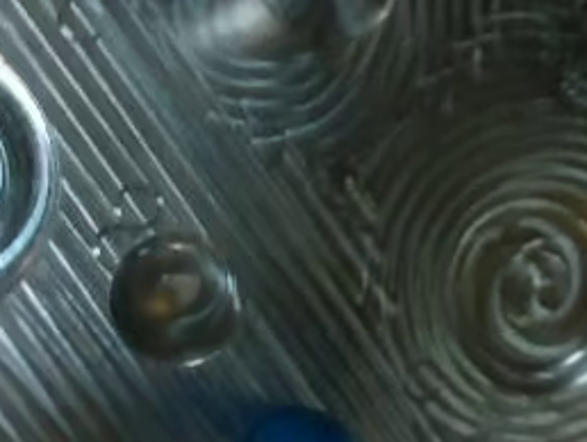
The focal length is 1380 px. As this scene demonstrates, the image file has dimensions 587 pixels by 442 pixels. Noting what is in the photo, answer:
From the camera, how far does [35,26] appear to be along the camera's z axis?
0.192m

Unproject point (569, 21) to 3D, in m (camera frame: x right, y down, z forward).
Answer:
(0.041, -0.030, 0.206)

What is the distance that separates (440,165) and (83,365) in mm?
58

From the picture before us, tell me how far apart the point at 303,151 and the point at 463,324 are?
3.5 centimetres

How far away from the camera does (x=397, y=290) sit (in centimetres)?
20.2

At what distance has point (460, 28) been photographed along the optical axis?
20.2 centimetres

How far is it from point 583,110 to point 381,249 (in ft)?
0.124

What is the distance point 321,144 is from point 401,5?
0.075ft

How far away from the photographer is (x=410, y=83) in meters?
0.201

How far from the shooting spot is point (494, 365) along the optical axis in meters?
0.206

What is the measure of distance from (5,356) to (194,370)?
25 millimetres

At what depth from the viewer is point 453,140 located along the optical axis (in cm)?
20.3

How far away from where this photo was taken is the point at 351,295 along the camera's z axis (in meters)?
0.201

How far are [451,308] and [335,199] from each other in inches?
0.94

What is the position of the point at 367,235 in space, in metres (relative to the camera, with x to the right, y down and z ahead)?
(0.011, 0.002, 0.201)

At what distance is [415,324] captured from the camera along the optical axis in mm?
203

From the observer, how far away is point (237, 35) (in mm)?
196

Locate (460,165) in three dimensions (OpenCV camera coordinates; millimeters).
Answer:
(24, -8, 203)
